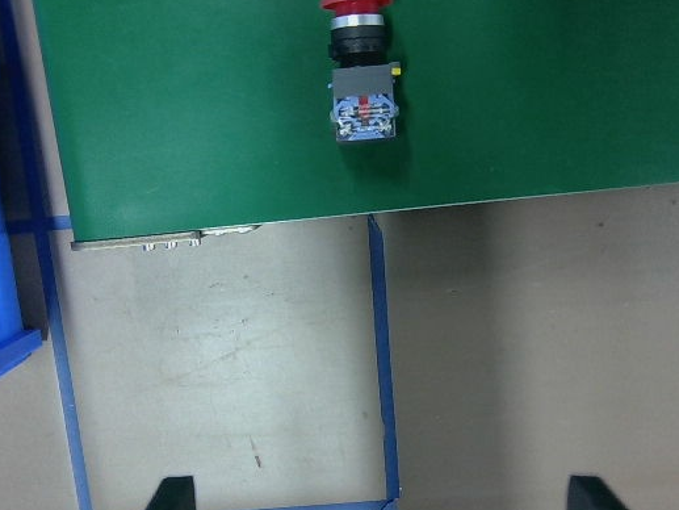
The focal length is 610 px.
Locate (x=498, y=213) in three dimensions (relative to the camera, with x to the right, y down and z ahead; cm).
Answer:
(11.3, -2.9, 43.6)

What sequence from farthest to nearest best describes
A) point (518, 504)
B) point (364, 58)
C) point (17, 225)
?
point (518, 504) → point (17, 225) → point (364, 58)

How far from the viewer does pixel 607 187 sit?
0.362m

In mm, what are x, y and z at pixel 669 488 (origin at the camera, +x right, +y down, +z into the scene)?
(256, 181, 467)

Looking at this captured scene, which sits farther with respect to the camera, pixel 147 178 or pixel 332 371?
pixel 332 371

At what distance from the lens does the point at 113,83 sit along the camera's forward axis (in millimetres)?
358

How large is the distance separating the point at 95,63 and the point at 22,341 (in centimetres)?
20.0

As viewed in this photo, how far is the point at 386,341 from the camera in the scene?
0.450 meters

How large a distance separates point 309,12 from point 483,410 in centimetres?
30.5

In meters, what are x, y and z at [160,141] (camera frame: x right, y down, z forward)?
(-0.106, -0.067, 0.363)

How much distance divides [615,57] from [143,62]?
0.273 m

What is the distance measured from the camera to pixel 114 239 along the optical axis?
0.370 meters

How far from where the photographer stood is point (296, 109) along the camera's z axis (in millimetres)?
360

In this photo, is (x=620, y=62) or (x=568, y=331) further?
(x=568, y=331)

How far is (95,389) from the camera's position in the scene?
0.456 meters

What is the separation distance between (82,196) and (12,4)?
157 mm

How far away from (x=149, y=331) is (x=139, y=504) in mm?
139

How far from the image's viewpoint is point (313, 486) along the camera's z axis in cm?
46.8

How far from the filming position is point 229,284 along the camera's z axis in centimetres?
44.4

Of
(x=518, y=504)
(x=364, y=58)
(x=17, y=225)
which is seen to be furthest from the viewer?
(x=518, y=504)

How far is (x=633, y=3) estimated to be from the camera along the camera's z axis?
1.151ft

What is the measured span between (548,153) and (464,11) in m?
0.095

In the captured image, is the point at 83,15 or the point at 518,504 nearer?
the point at 83,15
